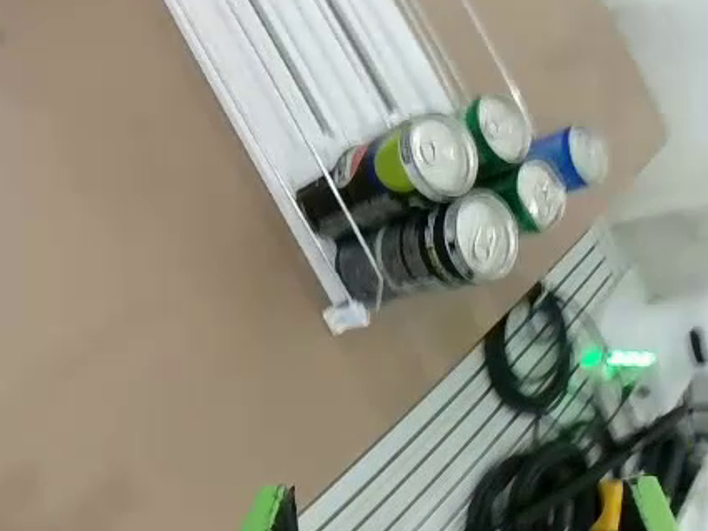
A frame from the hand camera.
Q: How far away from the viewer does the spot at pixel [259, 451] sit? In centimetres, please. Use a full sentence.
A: The camera sees the spot at pixel [259, 451] at a depth of 40.9 centimetres.
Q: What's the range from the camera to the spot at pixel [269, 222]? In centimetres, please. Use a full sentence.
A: From the viewpoint of this photo, the spot at pixel [269, 222] is 44.2 centimetres away.
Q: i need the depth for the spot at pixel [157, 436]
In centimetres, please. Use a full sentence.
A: The spot at pixel [157, 436] sits 37.1 centimetres from the camera.
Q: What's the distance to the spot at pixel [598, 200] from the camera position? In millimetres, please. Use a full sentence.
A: The spot at pixel [598, 200] appears at a camera distance of 691 millimetres.
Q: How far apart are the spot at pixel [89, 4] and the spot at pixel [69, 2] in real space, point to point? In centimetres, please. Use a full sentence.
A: The spot at pixel [69, 2] lies at a distance from the spot at pixel [89, 4] of about 1.5 centimetres.
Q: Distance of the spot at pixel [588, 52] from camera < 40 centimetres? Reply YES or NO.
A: NO
